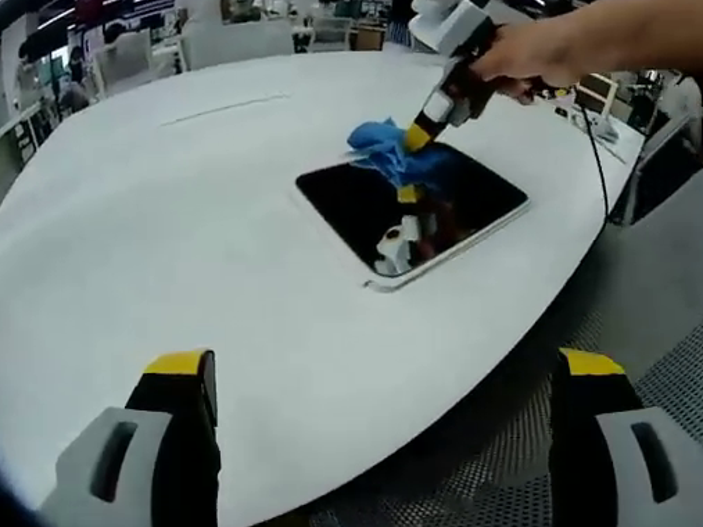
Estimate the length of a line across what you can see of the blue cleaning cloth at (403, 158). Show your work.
True span ≈ 12.1 cm
Edge pixels: (353, 132), (440, 178)
Span in the image = √((440 - 353)² + (178 - 132)²) = 98 px
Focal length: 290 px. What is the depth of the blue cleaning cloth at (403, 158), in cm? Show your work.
Depth = focal length × true span / span in the image = 290 × 12.1 / 98 = 35.8 cm
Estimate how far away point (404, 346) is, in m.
0.188
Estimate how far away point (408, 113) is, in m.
0.518
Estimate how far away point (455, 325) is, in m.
0.203
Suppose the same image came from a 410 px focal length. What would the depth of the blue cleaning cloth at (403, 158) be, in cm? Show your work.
Depth = focal length × true span / span in the image = 410 × 12.1 / 98 = 50.6 cm
